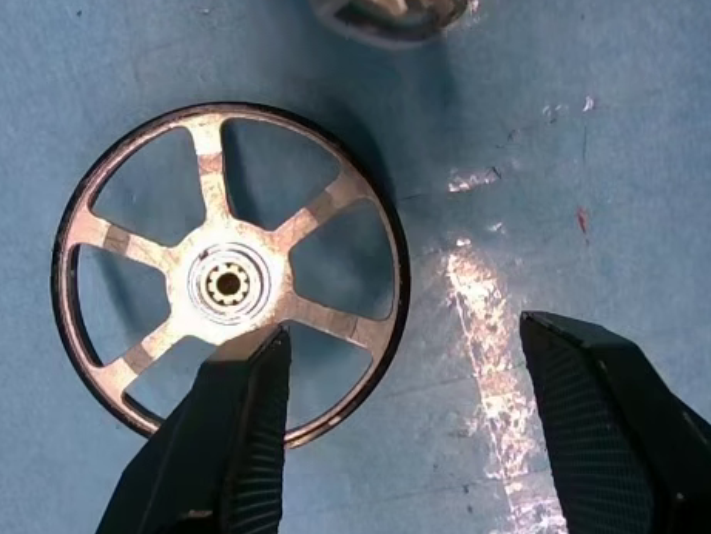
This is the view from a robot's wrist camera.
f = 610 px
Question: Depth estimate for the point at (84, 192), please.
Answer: Close to 0.150m.

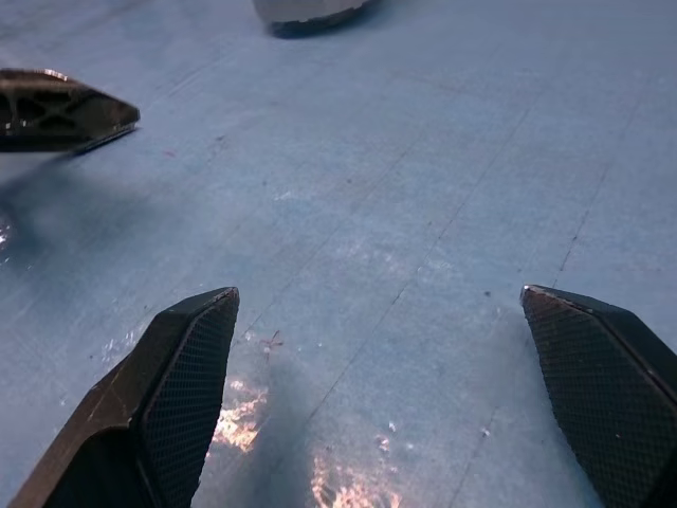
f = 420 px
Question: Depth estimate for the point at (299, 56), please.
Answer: Close to 0.247m.

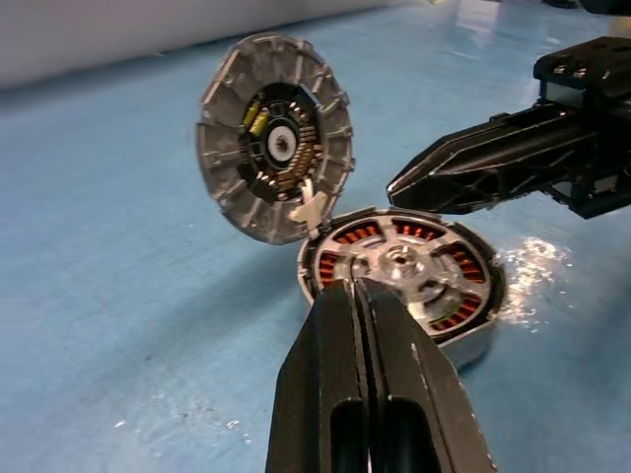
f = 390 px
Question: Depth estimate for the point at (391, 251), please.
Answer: Close to 0.185m.

